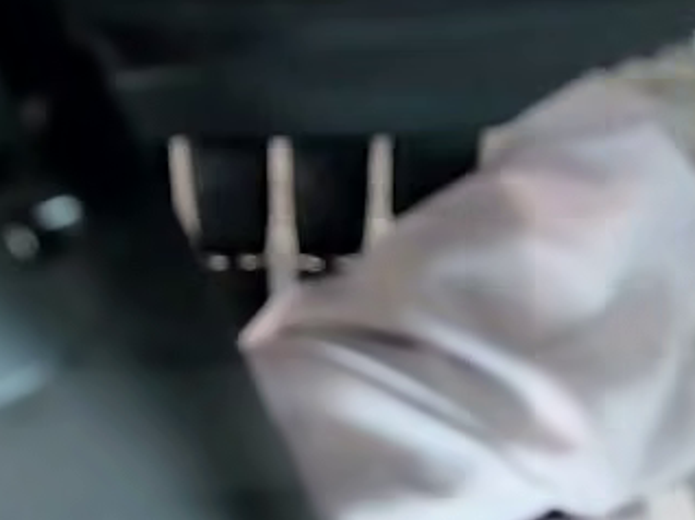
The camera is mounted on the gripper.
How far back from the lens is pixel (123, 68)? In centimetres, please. 7 centimetres
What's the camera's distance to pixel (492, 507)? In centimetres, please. 10 centimetres
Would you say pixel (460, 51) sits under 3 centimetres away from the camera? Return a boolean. false
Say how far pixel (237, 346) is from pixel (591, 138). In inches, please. 3 inches
